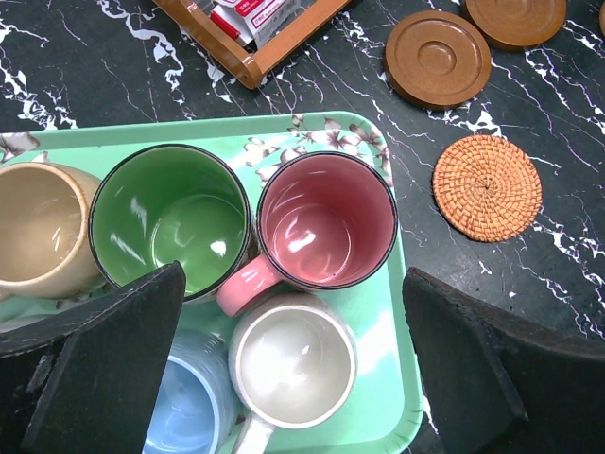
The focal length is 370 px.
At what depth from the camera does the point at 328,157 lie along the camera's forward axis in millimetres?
235

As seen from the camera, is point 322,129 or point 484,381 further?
point 322,129

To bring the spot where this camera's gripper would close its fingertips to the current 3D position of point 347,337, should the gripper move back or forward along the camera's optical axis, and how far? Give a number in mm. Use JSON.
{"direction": "forward", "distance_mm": 94}

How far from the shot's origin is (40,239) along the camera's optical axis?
0.313 metres

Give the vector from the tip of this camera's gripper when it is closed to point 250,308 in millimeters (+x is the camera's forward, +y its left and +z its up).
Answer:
(114, 30, -37)

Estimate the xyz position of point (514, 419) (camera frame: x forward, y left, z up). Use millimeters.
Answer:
(73, -44, -38)

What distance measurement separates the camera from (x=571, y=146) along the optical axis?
14.69 inches

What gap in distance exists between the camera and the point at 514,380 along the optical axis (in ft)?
0.240

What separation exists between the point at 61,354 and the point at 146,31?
397 mm

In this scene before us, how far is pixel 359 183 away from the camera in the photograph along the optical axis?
0.826 feet

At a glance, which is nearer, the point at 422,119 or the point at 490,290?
the point at 490,290

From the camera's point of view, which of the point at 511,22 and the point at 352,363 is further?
the point at 511,22

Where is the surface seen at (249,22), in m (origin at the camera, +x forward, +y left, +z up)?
(0.348, 0.044, 0.196)

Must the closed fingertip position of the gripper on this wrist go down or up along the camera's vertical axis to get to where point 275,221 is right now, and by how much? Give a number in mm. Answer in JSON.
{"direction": "up", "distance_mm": 26}

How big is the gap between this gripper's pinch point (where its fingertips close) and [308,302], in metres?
0.109

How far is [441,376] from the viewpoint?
0.360ft

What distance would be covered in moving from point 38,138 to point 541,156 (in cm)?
48.9

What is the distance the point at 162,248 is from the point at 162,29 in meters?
0.232

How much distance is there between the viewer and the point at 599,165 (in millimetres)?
371

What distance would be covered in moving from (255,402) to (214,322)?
0.103m

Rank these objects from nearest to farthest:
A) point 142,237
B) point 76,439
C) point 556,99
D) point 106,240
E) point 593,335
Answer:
point 76,439
point 106,240
point 142,237
point 593,335
point 556,99

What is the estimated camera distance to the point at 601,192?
0.365m

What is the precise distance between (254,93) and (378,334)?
0.854 ft

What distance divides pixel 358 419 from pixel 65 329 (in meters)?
0.292

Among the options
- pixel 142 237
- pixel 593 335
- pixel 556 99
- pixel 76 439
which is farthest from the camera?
pixel 556 99

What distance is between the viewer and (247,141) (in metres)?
0.357

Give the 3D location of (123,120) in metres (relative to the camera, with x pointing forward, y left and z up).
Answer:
(0.361, 0.169, 0.107)
